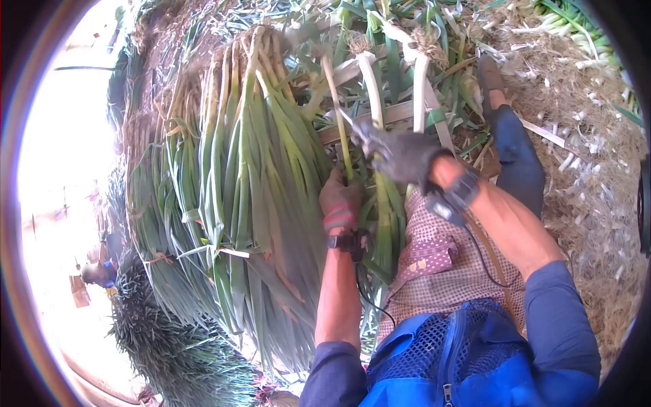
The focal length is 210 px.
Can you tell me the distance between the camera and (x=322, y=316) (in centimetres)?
31.4

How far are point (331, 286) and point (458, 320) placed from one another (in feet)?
0.705

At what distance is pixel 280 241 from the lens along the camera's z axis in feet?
1.386

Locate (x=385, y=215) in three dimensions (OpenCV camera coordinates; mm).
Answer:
(101, 20, 454)

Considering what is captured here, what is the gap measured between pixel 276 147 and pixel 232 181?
11.9 cm

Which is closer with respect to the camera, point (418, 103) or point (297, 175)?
point (418, 103)

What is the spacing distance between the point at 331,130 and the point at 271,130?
14.1 centimetres

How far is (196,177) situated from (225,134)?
0.536ft

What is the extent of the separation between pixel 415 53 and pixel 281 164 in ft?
1.118

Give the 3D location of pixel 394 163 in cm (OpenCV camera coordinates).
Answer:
(8.2, -6.4, 29.6)

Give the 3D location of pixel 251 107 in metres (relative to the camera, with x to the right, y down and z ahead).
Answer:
(-0.184, -0.207, 0.368)

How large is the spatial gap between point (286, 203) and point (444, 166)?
311 mm

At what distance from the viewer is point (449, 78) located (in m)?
0.560

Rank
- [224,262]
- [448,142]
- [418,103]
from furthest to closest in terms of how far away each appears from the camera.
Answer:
[448,142], [224,262], [418,103]

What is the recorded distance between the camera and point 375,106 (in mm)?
415

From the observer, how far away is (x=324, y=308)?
31.9 centimetres

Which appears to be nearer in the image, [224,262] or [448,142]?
[224,262]

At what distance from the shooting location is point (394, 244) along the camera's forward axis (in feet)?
1.531

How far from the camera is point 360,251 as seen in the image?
41.4 centimetres

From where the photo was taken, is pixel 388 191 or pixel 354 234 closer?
pixel 354 234

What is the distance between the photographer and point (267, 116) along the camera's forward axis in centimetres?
41.3

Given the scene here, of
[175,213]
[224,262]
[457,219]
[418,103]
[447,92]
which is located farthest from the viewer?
[447,92]

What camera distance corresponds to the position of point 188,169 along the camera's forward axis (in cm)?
44.4
